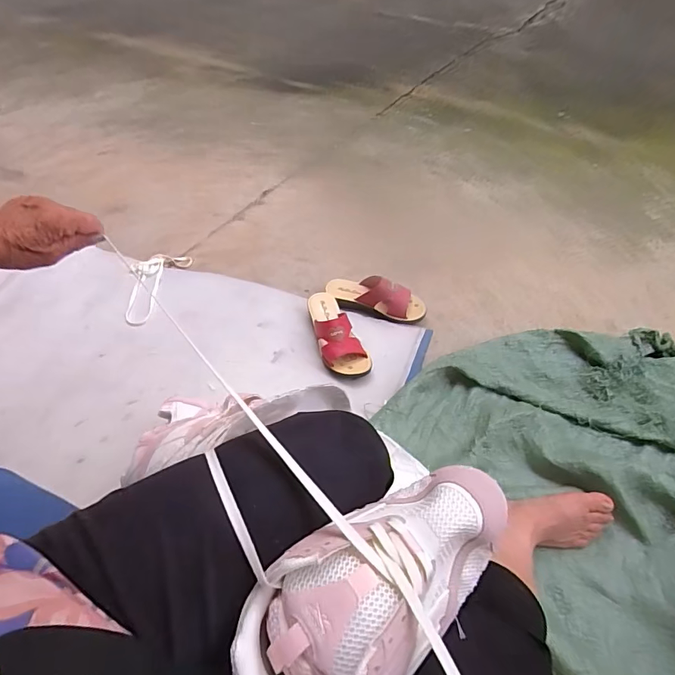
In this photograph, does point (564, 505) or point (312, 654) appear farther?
point (564, 505)

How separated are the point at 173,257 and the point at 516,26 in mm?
2205

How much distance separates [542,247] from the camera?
3.478 feet

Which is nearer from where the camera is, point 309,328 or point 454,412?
point 454,412

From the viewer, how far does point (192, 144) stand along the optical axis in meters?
1.553

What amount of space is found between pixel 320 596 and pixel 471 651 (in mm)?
122

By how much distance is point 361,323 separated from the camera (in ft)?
3.189

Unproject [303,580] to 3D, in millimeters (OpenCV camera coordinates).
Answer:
(-24, 170, 307)

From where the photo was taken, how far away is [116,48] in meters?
2.256

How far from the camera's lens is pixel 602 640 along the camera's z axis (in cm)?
58.8

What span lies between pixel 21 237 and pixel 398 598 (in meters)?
0.441

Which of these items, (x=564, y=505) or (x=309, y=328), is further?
(x=309, y=328)

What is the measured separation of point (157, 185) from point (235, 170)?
25.1cm

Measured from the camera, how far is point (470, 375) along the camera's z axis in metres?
0.851

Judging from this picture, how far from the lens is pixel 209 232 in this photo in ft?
3.947

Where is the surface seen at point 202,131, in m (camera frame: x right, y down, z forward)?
(-0.498, -0.760, 1.622)

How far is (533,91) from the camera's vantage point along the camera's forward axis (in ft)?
5.458

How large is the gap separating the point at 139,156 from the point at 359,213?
0.819 meters

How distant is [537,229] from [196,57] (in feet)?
6.055

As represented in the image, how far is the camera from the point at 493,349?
89.9 cm

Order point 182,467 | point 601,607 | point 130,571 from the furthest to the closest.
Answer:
point 601,607 → point 182,467 → point 130,571

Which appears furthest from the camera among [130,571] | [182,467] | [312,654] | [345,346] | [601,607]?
[345,346]

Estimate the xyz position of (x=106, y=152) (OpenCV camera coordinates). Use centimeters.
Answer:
(-79.9, -63.9, 152.0)
